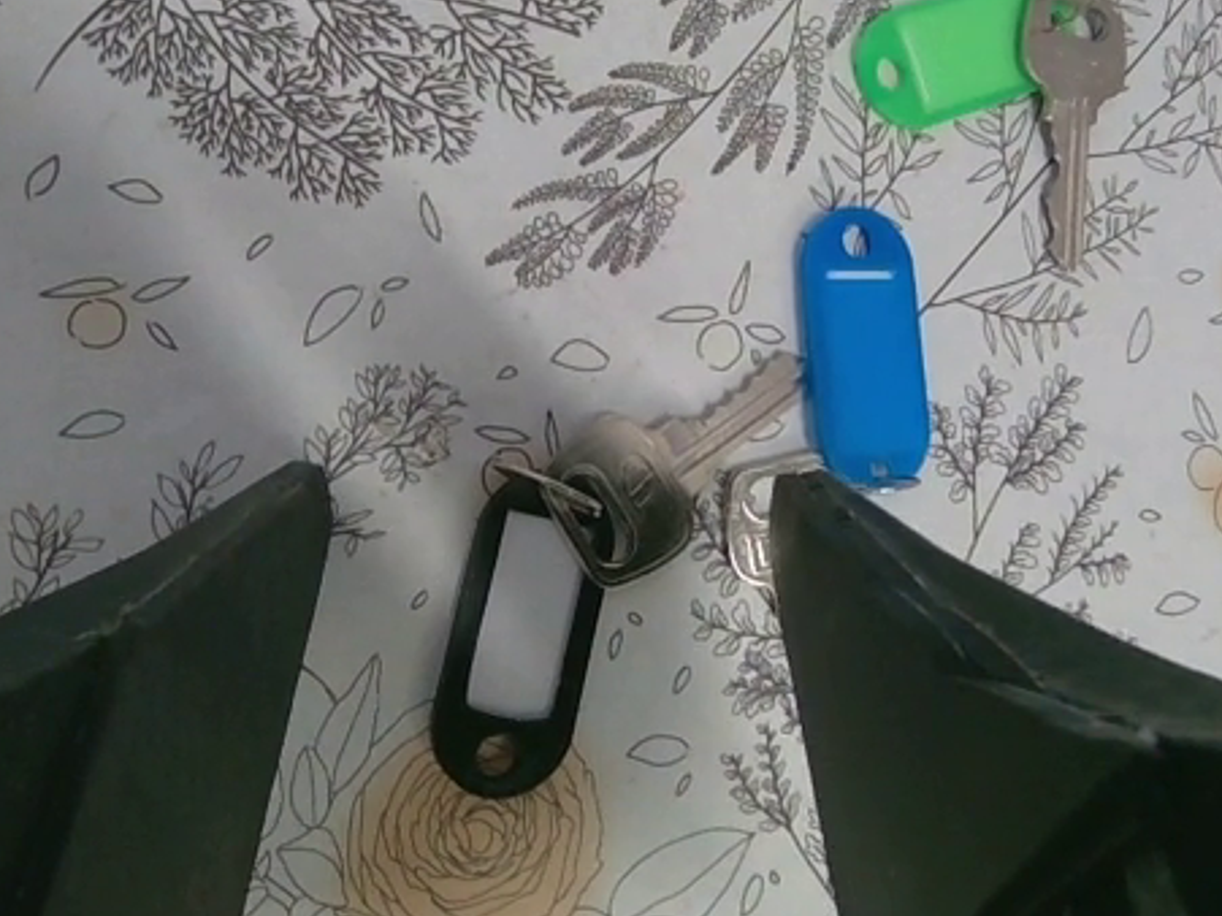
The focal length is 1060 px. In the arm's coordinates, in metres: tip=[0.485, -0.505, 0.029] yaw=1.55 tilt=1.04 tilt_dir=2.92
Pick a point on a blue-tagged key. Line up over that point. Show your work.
Blue-tagged key: at (862, 342)
Spot straight below the gripper: (521, 493)
Offset right in the image ≈ 0.057 m
Offset up in the image ≈ 0.024 m
Image right, in the arm's axes = (cos(yaw), sin(yaw)) = (cos(1.55), sin(1.55)) = (0.021, 1.000)
Image up, in the arm's axes = (-sin(yaw), cos(yaw)) = (-1.000, 0.021)
Move = offset right × image right + offset up × image up = 0.057 × (0.021, 1.000) + 0.024 × (-1.000, 0.021) = (-0.023, 0.058) m
New position = tip + move = (0.485, -0.505) + (-0.023, 0.058) = (0.462, -0.447) m
Distance to move = √((-0.023)² + 0.058²) = 0.062 m
Lined up before the move (within 0.02 m)? 0.062 ≥ 0.02, so no
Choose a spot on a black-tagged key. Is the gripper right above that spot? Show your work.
Black-tagged key: at (518, 613)
Spot straight below the gripper: (521, 493)
Offset right in the image ≈ -0.001 m
Offset up in the image ≈ -0.018 m
Image right, in the arm's axes = (cos(yaw), sin(yaw)) = (cos(1.55), sin(1.55)) = (0.021, 1.000)
Image up, in the arm's axes = (-sin(yaw), cos(yaw)) = (-1.000, 0.021)
Move = offset right × image right + offset up × image up = -0.001 × (0.021, 1.000) + (-0.018) × (-1.000, 0.021) = (0.018, -0.001) m
New position = tip + move = (0.485, -0.505) + (0.018, -0.001) = (0.503, -0.506) m
Distance to move = √(0.018² + (-0.001)²) = 0.018 m
Lined up (within 0.02 m)? 0.018 < 0.02, so yes
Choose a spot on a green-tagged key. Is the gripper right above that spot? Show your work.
Green-tagged key: at (952, 52)
Spot straight below the gripper: (521, 493)
Offset right in the image ≈ 0.078 m
Offset up in the image ≈ 0.079 m
Image right, in the arm's axes = (cos(yaw), sin(yaw)) = (cos(1.55), sin(1.55)) = (0.021, 1.000)
Image up, in the arm's axes = (-sin(yaw), cos(yaw)) = (-1.000, 0.021)
Move = offset right × image right + offset up × image up = 0.078 × (0.021, 1.000) + 0.079 × (-1.000, 0.021) = (-0.077, 0.080) m
New position = tip + move = (0.485, -0.505) + (-0.077, 0.080) = (0.408, -0.425) m
Distance to move = √((-0.077)² + 0.080²) = 0.111 m
Lined up (within 0.02 m)? 0.111 ≥ 0.02, so no
